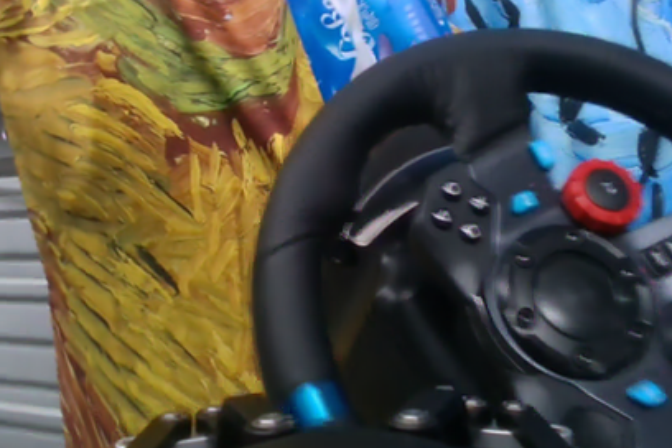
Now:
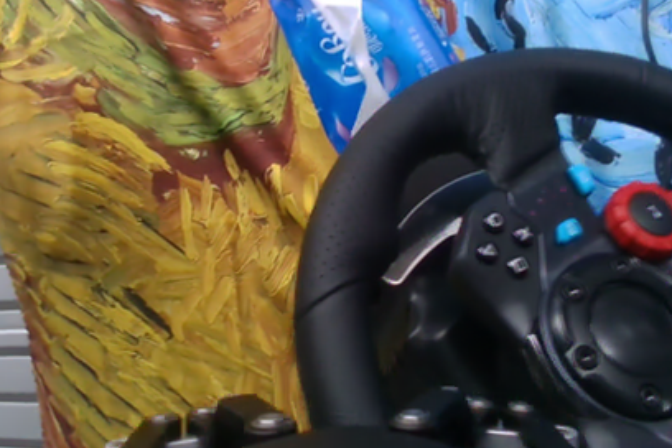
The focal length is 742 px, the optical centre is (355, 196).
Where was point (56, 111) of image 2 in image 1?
[80, 76]
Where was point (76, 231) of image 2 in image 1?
[94, 190]
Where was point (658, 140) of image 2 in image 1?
[639, 124]
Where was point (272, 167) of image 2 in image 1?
[275, 136]
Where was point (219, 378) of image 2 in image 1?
[220, 333]
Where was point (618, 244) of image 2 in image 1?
[572, 217]
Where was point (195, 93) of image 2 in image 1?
[205, 63]
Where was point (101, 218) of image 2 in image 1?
[117, 179]
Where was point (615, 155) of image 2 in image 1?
[599, 137]
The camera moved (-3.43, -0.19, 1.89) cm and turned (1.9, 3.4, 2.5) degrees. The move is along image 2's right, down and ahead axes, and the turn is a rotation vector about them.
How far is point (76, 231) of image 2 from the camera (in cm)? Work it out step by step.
Match in image 1: (94, 190)
Lens distortion: small
Corrected for the turn = (94, 190) rotated by (-1.9, -3.4, -2.5) degrees = (44, 227)
Shift in x = 44 - 76 = -32 px
Pixels from centre = 44 - 355 = -311 px
Depth = (focal length × move right - pixels from centre × move ahead) / shift = (742 × (-3.43) - (-311) × 1.89) / (-32) = (-2545.06 - (-587.79)) / (-32) = -1957.27 / (-32) = 61.2 cm
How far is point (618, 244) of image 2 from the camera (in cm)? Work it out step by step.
Match in image 1: (572, 217)
Lens distortion: small
Corrected for the turn = (572, 217) rotated by (-1.9, -3.4, -2.5) degrees = (526, 233)
Shift in x = 526 - 618 = -92 px
Pixels from centre = 526 - 355 = 171 px
Depth = (focal length × move right - pixels from centre × move ahead) / shift = (742 × (-3.43) - 171 × 1.89) / (-92) = (-2545.06 - 323.19) / (-92) = -2868.25 / (-92) = 31.2 cm
